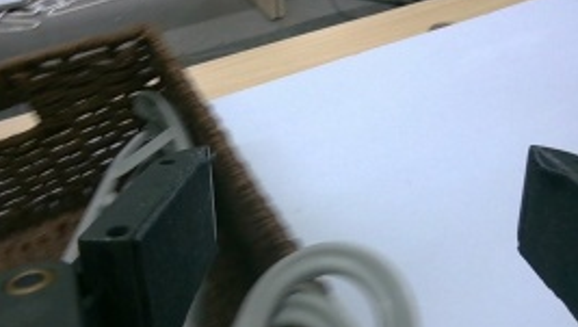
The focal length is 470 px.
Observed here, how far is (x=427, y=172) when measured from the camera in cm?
38.1

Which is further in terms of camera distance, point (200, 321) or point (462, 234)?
point (462, 234)

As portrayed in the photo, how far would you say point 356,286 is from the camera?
0.30 metres

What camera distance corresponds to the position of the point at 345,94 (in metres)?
0.46

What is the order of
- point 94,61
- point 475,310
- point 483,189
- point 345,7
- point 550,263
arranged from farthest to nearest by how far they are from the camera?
point 345,7 > point 483,189 > point 94,61 > point 475,310 > point 550,263

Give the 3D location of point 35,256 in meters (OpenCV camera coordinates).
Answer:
(-0.171, 0.063, 0.337)

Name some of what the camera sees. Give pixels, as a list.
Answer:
- grey cable (327, 315)

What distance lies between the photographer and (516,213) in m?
0.35

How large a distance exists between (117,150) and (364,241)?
197 mm

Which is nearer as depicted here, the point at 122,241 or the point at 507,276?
the point at 122,241

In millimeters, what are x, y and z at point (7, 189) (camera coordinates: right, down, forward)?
(-195, 18, 345)

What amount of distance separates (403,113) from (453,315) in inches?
7.91

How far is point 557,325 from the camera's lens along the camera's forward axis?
28.4cm

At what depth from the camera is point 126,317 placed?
0.07 meters

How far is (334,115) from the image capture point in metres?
0.44

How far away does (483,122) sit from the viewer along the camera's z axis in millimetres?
420

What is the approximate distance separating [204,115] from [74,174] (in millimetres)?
159

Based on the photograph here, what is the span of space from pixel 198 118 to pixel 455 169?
0.22m
